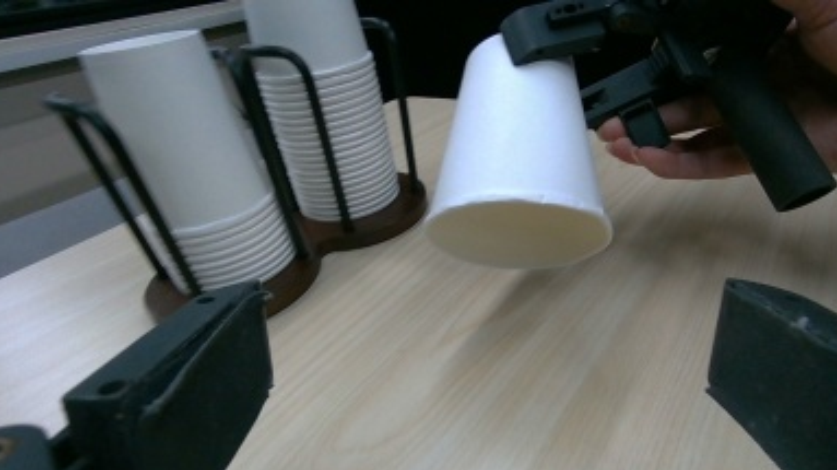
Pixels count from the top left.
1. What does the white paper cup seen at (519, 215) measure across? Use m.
0.061 m.
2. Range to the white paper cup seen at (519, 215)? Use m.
0.178 m.
